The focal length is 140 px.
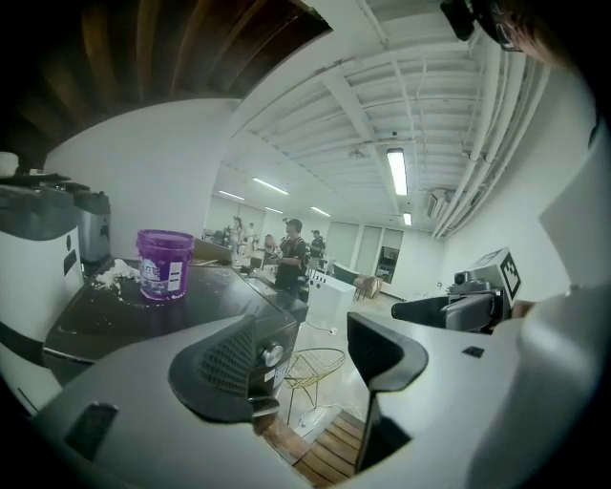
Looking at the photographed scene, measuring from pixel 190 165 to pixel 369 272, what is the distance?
4.589m

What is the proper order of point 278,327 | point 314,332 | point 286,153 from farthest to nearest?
point 286,153 → point 314,332 → point 278,327

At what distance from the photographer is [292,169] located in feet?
9.668

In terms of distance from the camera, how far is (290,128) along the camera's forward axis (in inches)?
67.43

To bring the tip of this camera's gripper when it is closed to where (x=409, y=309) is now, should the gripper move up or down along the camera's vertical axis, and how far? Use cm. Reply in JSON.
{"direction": "down", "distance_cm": 3.9}

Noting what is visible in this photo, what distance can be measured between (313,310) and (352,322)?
121.59 inches

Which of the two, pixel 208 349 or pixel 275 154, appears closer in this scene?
pixel 208 349

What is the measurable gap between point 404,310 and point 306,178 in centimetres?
346.8

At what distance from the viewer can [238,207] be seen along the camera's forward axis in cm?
425.2

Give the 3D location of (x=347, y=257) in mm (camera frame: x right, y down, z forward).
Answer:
(1409, 355, 4273)

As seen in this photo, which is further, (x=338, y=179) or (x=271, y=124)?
(x=338, y=179)

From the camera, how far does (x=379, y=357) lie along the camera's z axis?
6.7cm

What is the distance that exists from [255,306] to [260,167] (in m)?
3.469

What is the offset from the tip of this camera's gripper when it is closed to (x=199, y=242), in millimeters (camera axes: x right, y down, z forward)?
(-772, -81, 843)

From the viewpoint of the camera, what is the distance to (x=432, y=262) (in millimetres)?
3177

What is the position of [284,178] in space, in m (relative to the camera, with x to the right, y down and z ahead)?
(-0.431, -1.736, 3.473)

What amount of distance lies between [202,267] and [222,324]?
65.6 centimetres

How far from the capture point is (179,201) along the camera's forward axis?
1108 mm

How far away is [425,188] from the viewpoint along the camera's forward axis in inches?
81.89

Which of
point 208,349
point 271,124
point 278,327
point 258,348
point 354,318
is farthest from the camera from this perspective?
point 271,124

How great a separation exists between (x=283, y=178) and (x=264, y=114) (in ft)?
6.572

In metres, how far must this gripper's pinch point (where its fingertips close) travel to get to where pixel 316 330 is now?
2.438

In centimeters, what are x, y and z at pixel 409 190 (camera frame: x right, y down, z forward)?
(211.8, -108.5, 233.3)

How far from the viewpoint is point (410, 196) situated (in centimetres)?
253.4

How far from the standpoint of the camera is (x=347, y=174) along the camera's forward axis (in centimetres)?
264.7

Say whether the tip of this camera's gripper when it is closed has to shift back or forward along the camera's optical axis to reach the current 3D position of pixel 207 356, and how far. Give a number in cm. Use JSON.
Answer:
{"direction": "back", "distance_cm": 5.2}

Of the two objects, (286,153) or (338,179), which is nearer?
(286,153)
